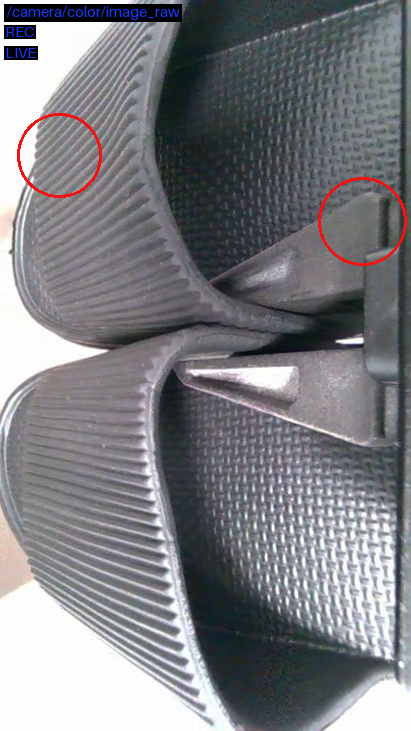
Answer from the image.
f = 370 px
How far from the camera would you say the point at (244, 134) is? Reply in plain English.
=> Depth: 11.7 cm.
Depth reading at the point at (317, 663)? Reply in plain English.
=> It's 9.1 cm away.
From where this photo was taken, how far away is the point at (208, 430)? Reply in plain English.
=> 12.0 cm or so.
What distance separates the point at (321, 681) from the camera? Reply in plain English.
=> That's 8.6 cm.
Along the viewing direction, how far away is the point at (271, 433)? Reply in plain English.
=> Roughly 10.8 cm.
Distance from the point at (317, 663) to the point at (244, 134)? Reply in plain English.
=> ~14.9 cm
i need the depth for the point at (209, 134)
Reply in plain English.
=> 12.4 cm or so.
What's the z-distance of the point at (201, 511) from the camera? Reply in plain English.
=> It's 11.8 cm away.
